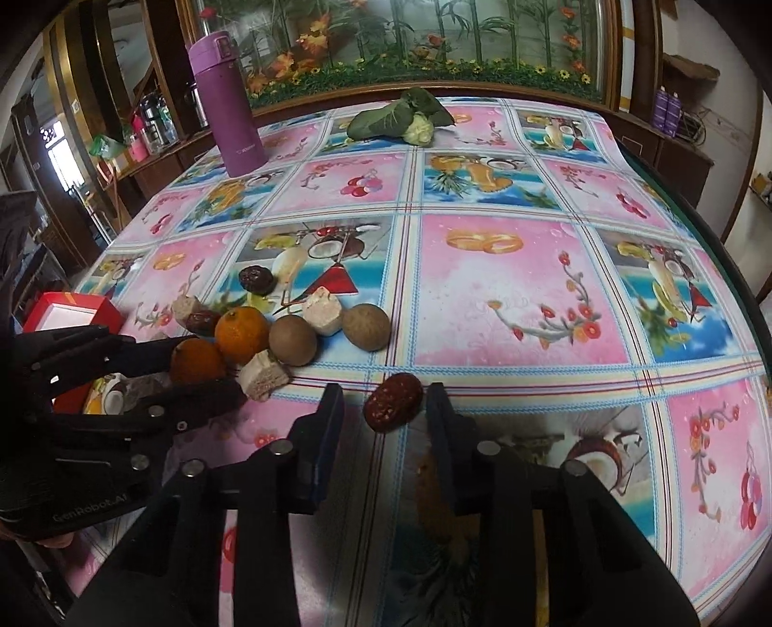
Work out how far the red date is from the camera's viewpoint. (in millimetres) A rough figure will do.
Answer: 114 mm
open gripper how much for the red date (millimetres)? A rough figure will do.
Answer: 28 mm
